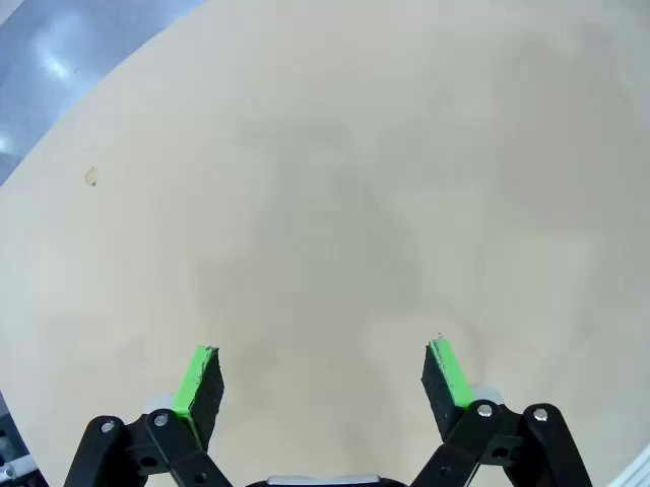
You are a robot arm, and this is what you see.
How far is pixel x=153, y=156 away from pixel x=176, y=96? Measure in inches.
About 2.2 inches.
What's the depth to pixel x=47, y=368? Measure in inches.
About 10.6 inches.
is the camera less than 15 inches away from pixel x=462, y=274
Yes or no?
Yes.
